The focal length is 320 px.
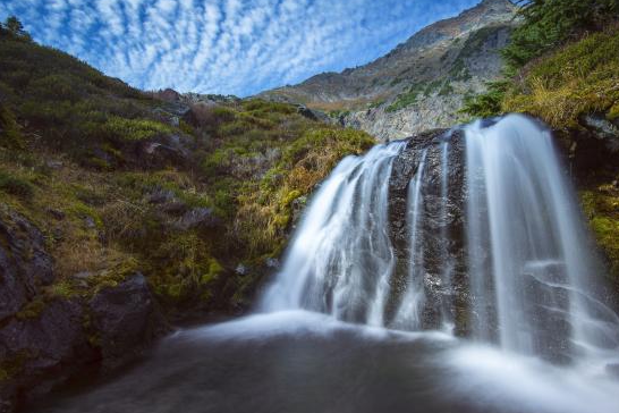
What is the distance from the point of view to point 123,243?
703 centimetres

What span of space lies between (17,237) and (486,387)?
7.06m

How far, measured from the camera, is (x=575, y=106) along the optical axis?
219 inches

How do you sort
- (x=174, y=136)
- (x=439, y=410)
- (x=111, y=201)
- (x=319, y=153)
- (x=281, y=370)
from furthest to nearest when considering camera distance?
(x=174, y=136) → (x=319, y=153) → (x=111, y=201) → (x=281, y=370) → (x=439, y=410)

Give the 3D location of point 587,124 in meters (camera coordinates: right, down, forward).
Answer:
(4.88, -1.44, 5.38)

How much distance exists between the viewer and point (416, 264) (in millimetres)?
6092

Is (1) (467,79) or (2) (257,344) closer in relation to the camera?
(2) (257,344)

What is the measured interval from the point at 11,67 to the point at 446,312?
17375 millimetres

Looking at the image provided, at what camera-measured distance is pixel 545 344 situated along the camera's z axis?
4590 millimetres

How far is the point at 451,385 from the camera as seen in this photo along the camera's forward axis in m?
4.07

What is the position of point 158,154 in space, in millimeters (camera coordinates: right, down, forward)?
(-5302, -1818, 11567)

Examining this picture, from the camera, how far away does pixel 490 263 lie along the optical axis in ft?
17.5

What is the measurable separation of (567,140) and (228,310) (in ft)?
25.0

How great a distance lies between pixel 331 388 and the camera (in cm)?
424

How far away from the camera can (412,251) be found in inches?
244

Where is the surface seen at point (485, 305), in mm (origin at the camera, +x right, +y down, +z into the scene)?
(2957, 1658, 5200)

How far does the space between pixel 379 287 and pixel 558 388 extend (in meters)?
3.25

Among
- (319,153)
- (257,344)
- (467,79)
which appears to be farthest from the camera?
(467,79)

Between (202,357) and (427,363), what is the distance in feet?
11.7

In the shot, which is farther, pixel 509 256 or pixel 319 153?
pixel 319 153

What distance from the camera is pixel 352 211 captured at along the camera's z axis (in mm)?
7494

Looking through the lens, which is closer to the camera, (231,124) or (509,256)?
(509,256)

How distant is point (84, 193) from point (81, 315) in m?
4.03
